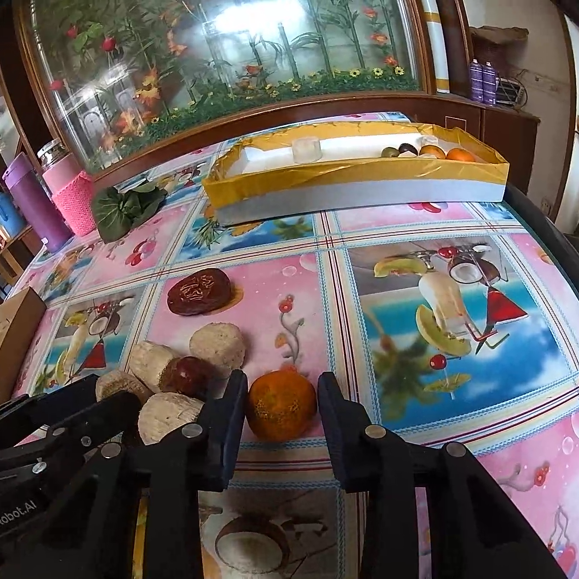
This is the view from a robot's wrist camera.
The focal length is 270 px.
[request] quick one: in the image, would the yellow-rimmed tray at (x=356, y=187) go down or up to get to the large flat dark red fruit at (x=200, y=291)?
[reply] down
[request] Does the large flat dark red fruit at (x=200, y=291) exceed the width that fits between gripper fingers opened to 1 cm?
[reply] yes
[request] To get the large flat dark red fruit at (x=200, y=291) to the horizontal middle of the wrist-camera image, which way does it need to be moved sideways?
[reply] right
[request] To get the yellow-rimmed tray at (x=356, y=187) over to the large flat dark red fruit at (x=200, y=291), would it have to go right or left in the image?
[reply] left
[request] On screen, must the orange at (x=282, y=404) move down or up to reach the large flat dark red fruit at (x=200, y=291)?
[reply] up
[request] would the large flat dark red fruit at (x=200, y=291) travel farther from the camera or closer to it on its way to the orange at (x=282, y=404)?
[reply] closer
